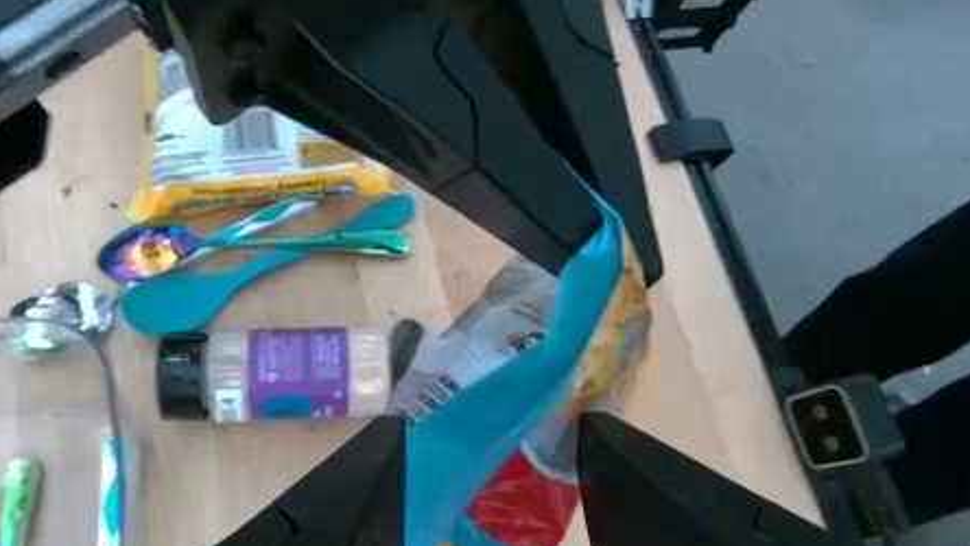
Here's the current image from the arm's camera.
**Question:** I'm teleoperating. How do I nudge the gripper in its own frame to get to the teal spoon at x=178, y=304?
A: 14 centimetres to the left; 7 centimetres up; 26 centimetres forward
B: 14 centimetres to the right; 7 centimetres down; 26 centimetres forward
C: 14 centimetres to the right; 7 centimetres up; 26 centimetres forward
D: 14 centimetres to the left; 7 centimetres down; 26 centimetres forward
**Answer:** D: 14 centimetres to the left; 7 centimetres down; 26 centimetres forward

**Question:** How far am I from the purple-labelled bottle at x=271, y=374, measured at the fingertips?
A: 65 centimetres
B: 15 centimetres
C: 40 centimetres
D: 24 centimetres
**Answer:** D: 24 centimetres

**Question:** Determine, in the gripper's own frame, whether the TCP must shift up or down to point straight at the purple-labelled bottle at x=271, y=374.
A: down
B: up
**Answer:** A: down

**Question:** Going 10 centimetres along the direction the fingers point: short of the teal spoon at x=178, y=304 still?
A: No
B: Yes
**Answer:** B: Yes

